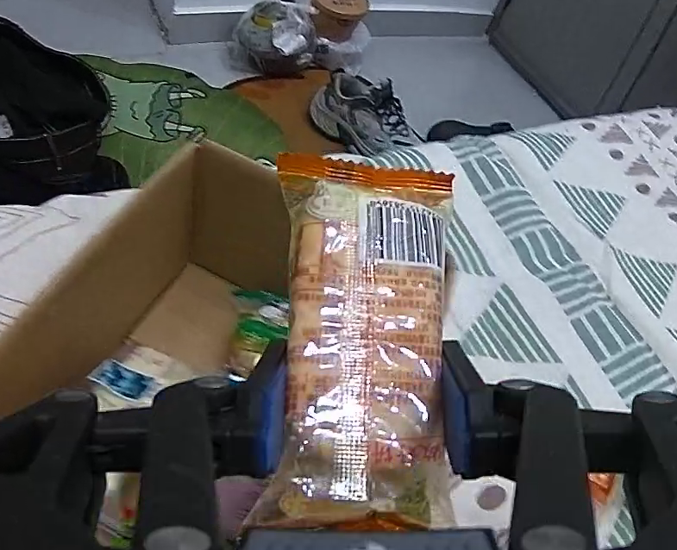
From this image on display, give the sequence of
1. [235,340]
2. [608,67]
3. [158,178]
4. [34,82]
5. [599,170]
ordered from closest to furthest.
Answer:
1. [158,178]
2. [235,340]
3. [599,170]
4. [34,82]
5. [608,67]

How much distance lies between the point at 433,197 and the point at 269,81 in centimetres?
119.6

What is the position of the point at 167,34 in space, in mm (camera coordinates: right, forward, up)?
(-382, 1306, 521)

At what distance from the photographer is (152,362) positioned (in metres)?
0.315

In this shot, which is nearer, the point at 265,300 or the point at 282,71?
the point at 265,300

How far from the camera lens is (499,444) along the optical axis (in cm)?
10.1

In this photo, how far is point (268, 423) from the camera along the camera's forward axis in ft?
0.347

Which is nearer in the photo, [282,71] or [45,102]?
[45,102]

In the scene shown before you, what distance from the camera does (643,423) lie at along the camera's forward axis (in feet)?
0.283

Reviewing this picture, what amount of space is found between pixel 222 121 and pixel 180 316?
881 mm

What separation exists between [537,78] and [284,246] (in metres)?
1.450

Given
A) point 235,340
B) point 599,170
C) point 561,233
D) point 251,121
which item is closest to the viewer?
point 235,340

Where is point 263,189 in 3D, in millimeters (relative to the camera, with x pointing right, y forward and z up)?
(-39, 327, 44)

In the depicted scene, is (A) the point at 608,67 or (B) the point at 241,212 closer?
(B) the point at 241,212

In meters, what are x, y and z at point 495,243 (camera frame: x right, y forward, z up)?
(0.117, 0.471, 0.023)

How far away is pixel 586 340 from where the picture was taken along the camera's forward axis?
16.78 inches

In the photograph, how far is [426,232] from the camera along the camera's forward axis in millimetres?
154

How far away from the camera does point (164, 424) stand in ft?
0.291

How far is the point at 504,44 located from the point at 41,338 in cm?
166.5

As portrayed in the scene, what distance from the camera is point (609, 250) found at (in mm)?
487

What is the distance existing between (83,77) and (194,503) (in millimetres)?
1078

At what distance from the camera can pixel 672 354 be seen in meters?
0.427

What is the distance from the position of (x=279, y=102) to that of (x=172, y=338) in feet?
3.181
